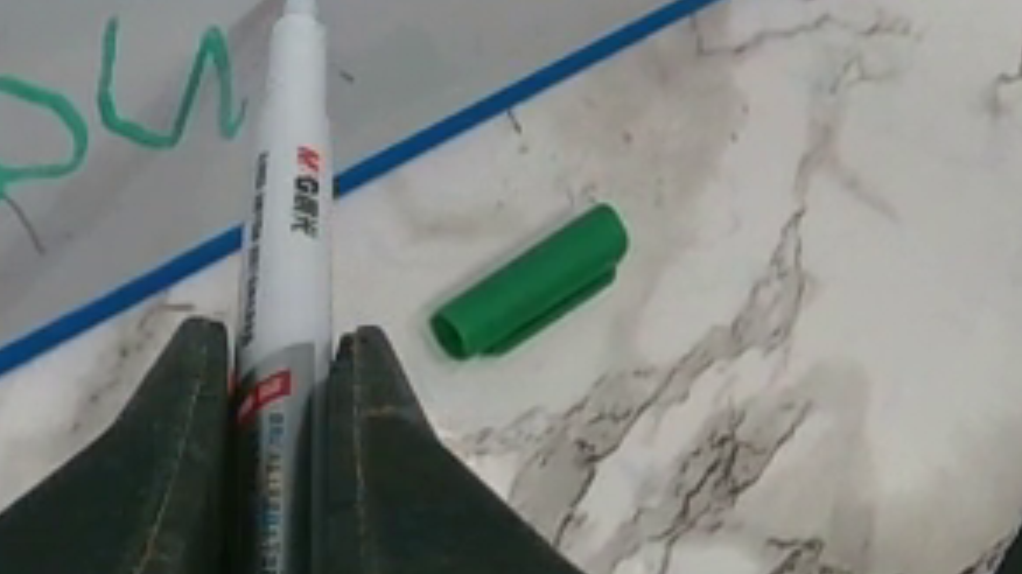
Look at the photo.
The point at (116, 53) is 5 cm above the countertop.
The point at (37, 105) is 5 cm above the countertop.
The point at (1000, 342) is 0 cm above the countertop.
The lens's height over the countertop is 23 cm.
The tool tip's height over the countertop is 9 cm.
